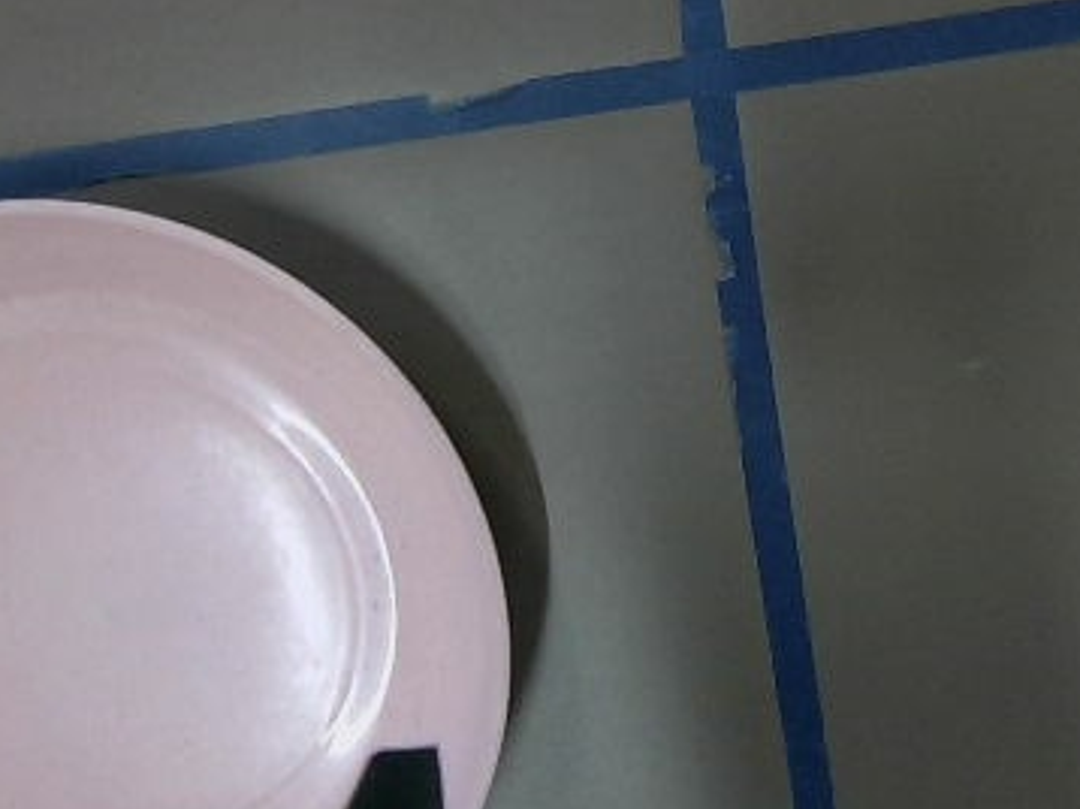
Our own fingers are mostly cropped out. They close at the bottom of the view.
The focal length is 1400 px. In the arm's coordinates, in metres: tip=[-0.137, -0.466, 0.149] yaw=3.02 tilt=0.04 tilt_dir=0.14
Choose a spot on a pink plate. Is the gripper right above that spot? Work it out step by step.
Pink plate: at (110, 547)
Where the gripper would land: (782, 465)
Gap right in the picture ≈ -0.155 m
Gap up in the picture ≈ -0.019 m
Picture right, in the arm's axes = (cos(yaw), sin(yaw)) = (cos(3.02), sin(3.02)) = (-0.993, 0.121)
Picture up, in the arm's axes = (-sin(yaw), cos(yaw)) = (-0.121, -0.993)
Move = gap right · picture right + gap up · picture up = -0.155 · (-0.993, 0.121) + (-0.019) · (-0.121, -0.993) = (0.156, 0.000) m
New position = tip + move = (-0.137, -0.466) + (0.156, 0.000) = (0.019, -0.466) m
Distance to move = √(0.156² + 0.000²) = 0.156 m
Lined up (within 0.02 m)? 0.156 ≥ 0.02, so no
